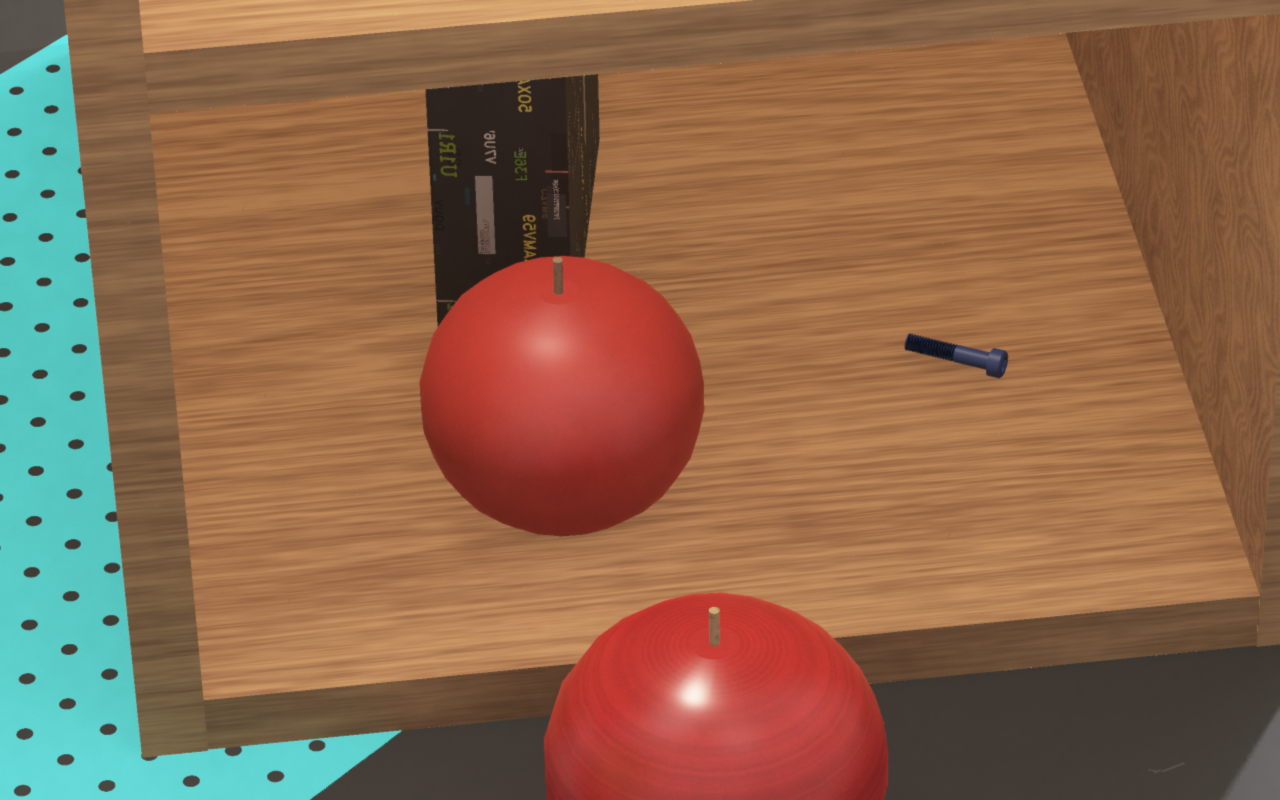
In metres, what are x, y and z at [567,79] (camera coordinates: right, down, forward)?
(-0.019, -0.084, 1.354)

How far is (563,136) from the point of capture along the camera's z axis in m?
1.359

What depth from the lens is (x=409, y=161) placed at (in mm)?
1471

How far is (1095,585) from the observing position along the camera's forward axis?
1.321m

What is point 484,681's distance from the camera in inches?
51.21

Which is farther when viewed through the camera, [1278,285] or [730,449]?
[730,449]

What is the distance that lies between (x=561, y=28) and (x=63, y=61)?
0.394 m

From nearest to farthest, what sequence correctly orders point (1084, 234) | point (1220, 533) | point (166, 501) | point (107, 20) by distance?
point (107, 20) < point (166, 501) < point (1220, 533) < point (1084, 234)

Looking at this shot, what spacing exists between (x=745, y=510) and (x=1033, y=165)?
0.174m

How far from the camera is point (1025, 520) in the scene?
1342mm

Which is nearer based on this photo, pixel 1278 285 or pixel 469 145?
pixel 1278 285

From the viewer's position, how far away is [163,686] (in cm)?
128.7

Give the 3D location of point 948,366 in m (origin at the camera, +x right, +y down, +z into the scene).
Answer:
(0.083, -0.009, 1.393)

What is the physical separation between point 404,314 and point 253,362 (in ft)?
0.148

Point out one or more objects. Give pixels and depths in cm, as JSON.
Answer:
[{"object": "bolt", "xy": [960, 354], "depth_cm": 138.9}]

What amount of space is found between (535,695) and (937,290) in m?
0.189

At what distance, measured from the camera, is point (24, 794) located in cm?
129.1

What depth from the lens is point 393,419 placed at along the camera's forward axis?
1379 millimetres
